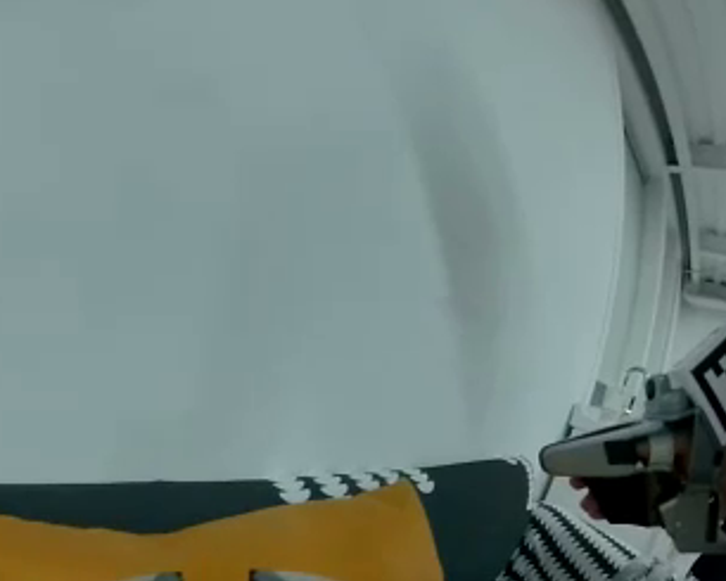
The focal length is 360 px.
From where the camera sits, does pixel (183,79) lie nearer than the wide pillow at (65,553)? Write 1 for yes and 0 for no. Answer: 0
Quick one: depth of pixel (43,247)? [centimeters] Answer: I'd say 25.1 cm.
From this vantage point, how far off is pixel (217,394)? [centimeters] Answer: It's roughly 36.5 cm from the lens.
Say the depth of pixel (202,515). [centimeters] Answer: The camera is 29.0 cm from pixel (202,515).
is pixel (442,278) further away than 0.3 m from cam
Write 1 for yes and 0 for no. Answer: 1
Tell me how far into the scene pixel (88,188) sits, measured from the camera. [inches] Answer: Estimated at 11.1 in.
